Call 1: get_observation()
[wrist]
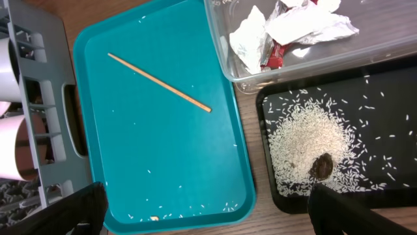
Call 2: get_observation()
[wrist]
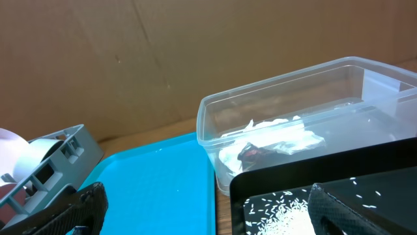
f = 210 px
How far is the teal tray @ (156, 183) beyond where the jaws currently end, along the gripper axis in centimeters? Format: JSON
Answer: {"estimate_cm": 25.2}
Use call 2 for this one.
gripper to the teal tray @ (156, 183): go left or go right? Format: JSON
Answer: {"estimate": "left"}
